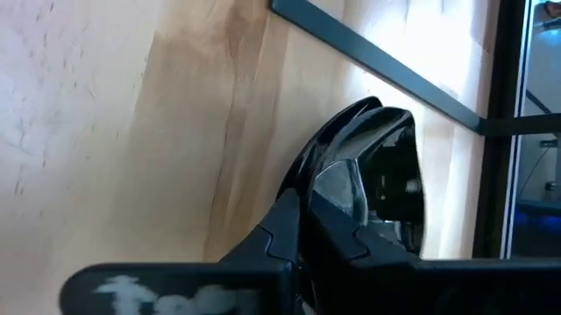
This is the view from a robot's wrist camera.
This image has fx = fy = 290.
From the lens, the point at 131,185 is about 10.3 centimeters away.
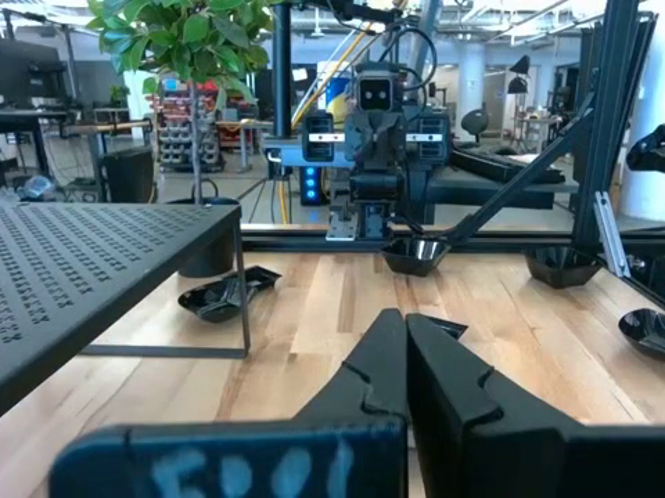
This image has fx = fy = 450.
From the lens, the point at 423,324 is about 9.6 centimeters away.
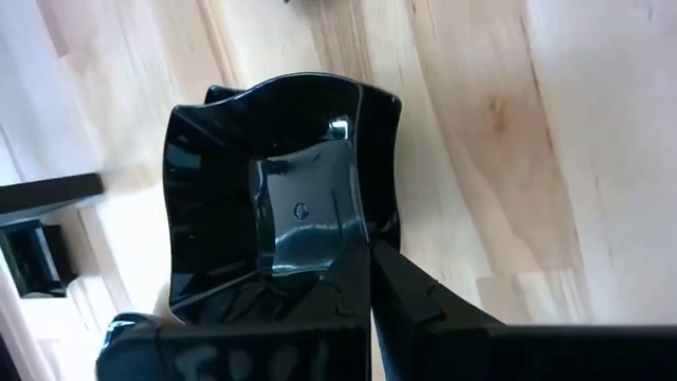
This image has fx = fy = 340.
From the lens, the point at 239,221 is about 14.8 centimeters away.
